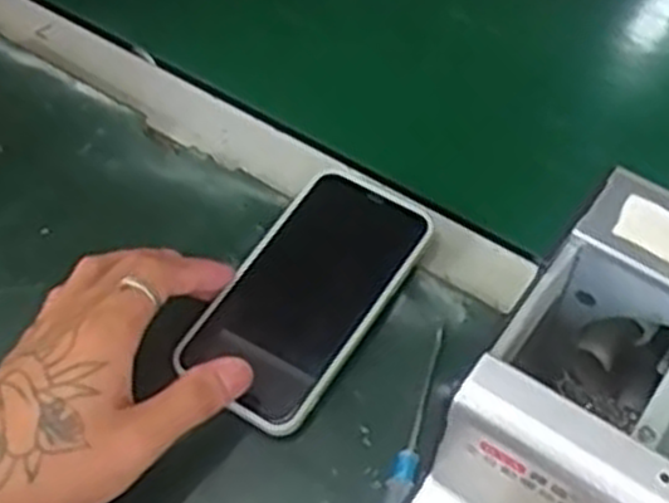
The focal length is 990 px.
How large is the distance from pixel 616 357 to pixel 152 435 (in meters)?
0.201

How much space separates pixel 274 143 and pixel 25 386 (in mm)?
219

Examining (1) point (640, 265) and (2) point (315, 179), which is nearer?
(1) point (640, 265)

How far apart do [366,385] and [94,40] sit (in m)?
0.294

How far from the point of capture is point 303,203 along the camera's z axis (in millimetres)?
534

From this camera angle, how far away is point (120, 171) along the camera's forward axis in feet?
1.823

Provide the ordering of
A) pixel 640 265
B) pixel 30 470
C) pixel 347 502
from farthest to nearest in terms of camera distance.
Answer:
pixel 347 502 → pixel 30 470 → pixel 640 265

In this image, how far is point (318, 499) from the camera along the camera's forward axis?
457 mm

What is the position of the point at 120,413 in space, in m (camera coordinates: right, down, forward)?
(-0.092, 0.069, 0.419)

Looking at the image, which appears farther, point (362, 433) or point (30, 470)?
point (362, 433)

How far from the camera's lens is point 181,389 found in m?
0.441

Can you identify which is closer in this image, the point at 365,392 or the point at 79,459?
the point at 79,459

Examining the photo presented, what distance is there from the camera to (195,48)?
2.237 ft

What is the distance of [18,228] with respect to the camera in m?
0.537

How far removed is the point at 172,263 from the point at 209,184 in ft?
0.290

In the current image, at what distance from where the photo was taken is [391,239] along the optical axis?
514 millimetres

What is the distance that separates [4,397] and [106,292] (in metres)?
0.066

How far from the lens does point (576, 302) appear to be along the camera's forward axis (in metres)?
0.392

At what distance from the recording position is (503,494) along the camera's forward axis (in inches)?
14.45

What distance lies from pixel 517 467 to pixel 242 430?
18.1 centimetres

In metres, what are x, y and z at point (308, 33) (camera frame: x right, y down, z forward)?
(-0.019, -0.151, 0.699)

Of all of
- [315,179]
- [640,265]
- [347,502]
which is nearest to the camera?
[640,265]

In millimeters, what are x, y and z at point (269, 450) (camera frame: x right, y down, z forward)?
(-31, 96, 469)
